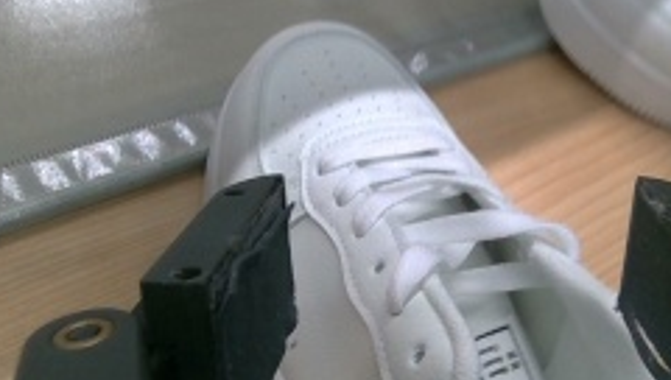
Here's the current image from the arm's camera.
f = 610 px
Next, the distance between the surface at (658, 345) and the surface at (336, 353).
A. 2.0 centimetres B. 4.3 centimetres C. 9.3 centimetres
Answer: C
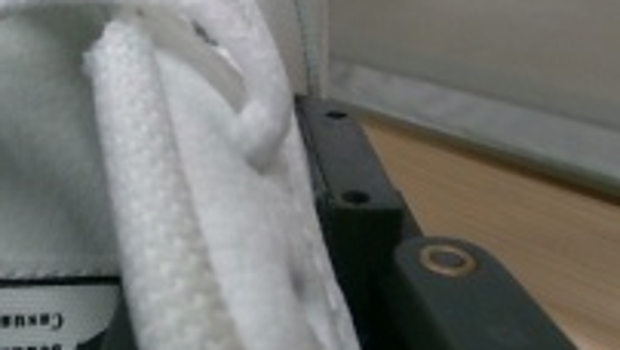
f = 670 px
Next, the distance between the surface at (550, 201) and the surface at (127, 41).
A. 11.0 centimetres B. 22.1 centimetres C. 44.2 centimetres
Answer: B
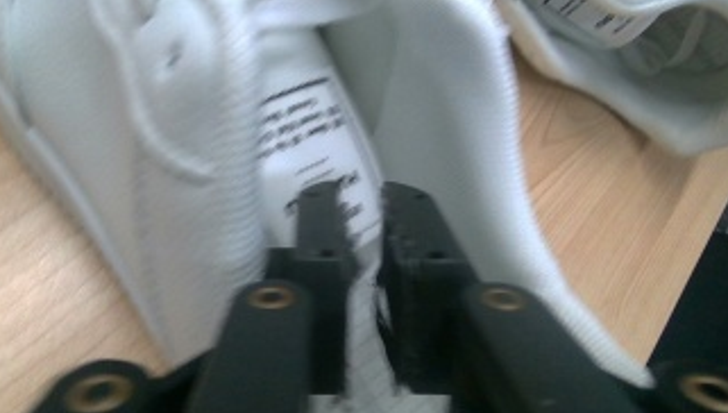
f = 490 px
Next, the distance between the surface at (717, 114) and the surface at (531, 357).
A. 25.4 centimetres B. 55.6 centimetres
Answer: A
